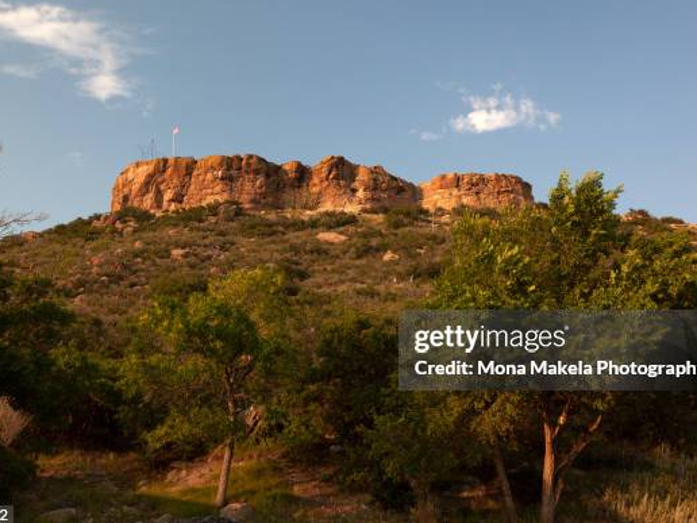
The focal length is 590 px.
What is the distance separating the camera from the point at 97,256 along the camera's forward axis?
2116 inches

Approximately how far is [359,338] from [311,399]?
2.63 meters

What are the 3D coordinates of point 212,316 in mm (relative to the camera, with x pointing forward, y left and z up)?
(16549, 3876, -1581)

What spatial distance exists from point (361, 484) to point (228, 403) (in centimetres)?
472

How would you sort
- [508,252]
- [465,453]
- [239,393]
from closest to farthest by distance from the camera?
[508,252]
[465,453]
[239,393]

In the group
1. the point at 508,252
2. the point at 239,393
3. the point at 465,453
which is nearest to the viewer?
the point at 508,252

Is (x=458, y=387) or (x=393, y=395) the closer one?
(x=458, y=387)

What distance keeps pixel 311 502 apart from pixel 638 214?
6697cm

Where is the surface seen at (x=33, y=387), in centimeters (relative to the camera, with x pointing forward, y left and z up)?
(1533, 844, -336)

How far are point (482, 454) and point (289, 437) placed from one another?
5.81 metres

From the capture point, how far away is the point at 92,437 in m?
23.9

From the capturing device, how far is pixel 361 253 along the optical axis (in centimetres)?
5472

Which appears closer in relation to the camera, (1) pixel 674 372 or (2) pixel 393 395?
(1) pixel 674 372

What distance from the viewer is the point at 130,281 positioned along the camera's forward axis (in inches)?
1776

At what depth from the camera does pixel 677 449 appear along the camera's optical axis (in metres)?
20.8

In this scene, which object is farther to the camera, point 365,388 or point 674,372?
point 365,388

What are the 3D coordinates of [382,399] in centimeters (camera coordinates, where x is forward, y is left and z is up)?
(1797, -104, -421)

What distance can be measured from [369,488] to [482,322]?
788 cm

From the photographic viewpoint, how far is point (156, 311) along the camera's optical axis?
656 inches

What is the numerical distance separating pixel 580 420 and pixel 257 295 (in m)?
10.1

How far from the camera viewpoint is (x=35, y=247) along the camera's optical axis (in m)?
61.0

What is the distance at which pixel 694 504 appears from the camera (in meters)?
14.8

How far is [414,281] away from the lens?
43594 millimetres
